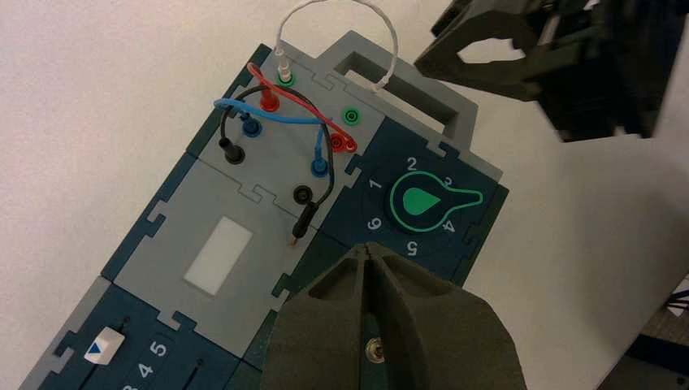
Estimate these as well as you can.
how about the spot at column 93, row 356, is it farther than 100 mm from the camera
Yes.
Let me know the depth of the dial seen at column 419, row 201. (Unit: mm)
237 mm.
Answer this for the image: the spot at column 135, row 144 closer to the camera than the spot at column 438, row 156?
No.
